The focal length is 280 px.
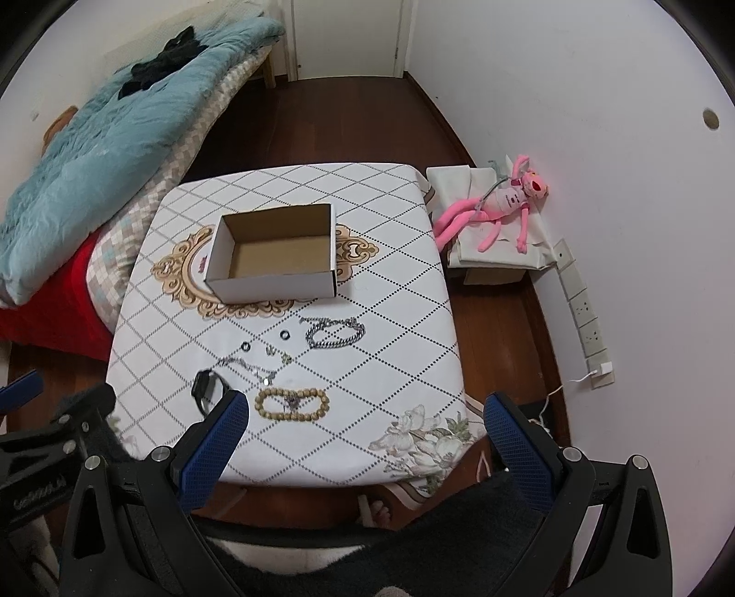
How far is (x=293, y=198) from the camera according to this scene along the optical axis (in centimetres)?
48.3

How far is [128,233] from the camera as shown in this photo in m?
0.436

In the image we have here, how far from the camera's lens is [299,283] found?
0.361 metres

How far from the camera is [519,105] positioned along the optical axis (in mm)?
680

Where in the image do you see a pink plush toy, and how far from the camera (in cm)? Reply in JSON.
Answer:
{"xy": [501, 207], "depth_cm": 77.2}

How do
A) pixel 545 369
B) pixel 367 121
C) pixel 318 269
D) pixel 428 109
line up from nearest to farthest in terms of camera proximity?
1. pixel 318 269
2. pixel 545 369
3. pixel 367 121
4. pixel 428 109

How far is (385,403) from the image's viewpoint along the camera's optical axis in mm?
348

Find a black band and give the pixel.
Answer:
(207, 391)

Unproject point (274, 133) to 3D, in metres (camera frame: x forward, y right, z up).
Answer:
(1.299, -0.512, 1.004)

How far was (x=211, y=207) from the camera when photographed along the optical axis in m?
0.471

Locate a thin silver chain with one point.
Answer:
(248,368)

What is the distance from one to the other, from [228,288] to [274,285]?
0.227ft

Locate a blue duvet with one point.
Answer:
(101, 152)

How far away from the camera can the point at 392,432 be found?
33.3 cm

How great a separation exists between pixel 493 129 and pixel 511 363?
2.982 feet

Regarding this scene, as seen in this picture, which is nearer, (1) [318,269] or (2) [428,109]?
(1) [318,269]

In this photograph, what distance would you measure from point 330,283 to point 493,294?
29.48 inches

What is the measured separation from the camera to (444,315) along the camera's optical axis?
0.400 meters

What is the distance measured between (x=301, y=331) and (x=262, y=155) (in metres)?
1.237

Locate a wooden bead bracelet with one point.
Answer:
(292, 404)

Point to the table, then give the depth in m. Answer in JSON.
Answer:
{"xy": [391, 257], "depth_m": 0.437}

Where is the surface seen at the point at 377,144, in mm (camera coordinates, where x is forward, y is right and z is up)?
(1273, 61, 864)

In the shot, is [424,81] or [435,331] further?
[424,81]
